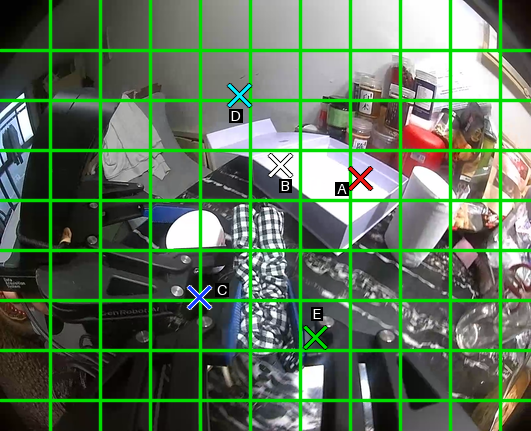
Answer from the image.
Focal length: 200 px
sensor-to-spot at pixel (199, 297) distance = 24.0 cm.
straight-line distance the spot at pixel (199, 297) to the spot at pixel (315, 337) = 20.2 cm.
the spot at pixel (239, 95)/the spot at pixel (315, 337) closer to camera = The spot at pixel (315, 337).
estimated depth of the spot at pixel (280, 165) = 40.4 cm.
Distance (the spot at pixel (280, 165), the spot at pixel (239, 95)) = 47.9 cm.
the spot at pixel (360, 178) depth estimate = 41.5 cm.
